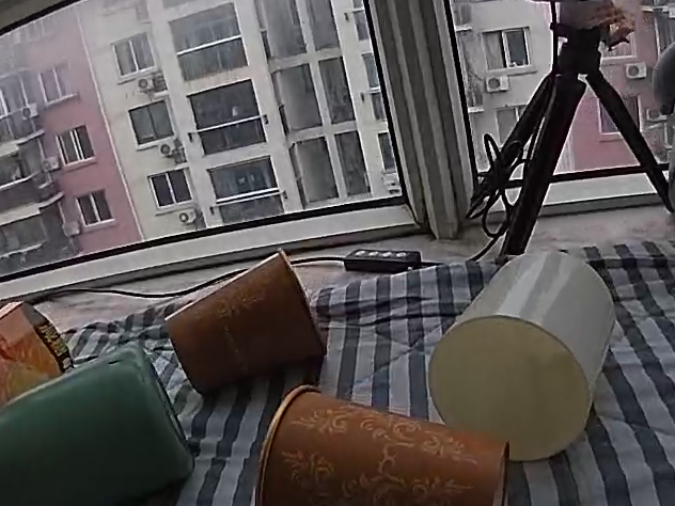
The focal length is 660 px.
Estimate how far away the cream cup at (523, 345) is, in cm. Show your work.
Physical span ≈ 6.5 cm
Endpoints: (462, 311), (597, 387)
Span in pixels = sqrt((597 - 462)^2 + (387 - 311)^2) = 155 px
Depth = focal length * physical span / span in pixels = 660 * 6.5 / 155 = 27.7 cm
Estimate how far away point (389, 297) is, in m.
0.46
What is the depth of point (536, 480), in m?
0.28
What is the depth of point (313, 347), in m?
0.39
